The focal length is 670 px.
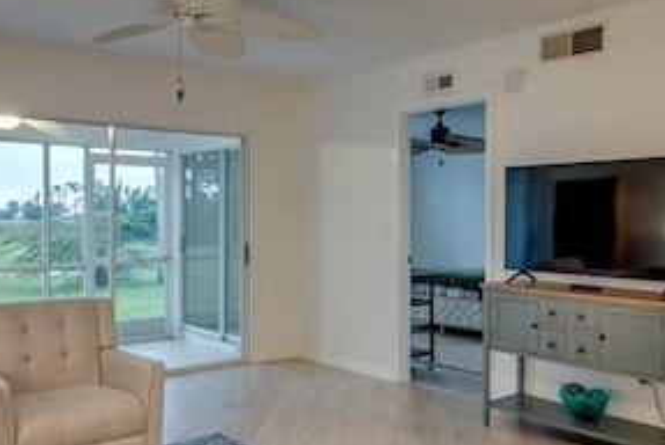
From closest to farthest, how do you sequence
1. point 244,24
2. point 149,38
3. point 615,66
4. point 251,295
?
point 244,24
point 615,66
point 149,38
point 251,295

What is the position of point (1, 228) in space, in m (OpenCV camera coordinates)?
(-2.47, 0.05, 5.04)

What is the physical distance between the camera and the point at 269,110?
6128 mm

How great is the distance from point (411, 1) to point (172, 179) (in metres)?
3.21

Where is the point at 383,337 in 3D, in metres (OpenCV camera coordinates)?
(0.42, 0.94, 5.50)

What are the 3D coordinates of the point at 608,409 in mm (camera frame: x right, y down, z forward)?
(1649, 1117, 4007)

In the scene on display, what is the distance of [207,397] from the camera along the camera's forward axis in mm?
4892

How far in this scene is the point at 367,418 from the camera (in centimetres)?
443

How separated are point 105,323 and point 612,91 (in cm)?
320

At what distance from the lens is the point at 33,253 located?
17.1 ft

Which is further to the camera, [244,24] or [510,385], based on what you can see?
[510,385]

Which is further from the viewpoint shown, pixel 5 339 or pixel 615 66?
pixel 615 66

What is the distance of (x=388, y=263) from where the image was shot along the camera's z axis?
5.45 m

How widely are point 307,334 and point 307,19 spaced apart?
124 inches

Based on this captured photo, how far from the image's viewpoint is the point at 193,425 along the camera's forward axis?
4.25 m

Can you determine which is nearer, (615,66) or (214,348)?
(615,66)

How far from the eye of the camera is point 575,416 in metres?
3.89

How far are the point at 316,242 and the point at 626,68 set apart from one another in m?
3.17

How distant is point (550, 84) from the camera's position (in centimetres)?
434

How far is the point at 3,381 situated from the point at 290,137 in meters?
3.76

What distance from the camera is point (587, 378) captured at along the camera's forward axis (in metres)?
4.12

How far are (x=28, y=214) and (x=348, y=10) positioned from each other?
116 inches

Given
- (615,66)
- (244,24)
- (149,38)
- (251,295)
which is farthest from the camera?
(251,295)
